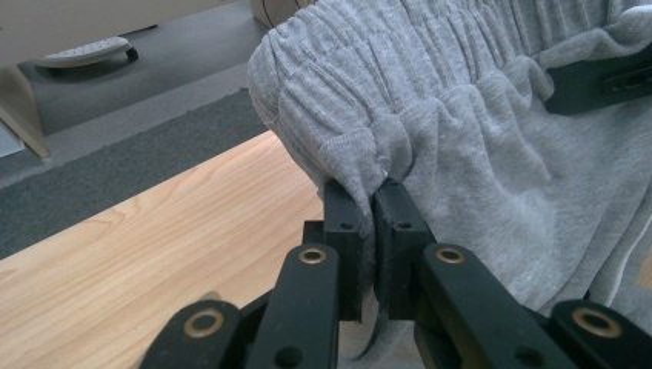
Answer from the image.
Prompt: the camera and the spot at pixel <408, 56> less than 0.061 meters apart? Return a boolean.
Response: False

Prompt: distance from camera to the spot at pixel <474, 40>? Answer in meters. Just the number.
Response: 0.114

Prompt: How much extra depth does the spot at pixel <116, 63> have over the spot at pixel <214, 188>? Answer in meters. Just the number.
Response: 1.284

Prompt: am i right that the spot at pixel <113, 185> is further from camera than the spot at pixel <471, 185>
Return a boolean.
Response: True

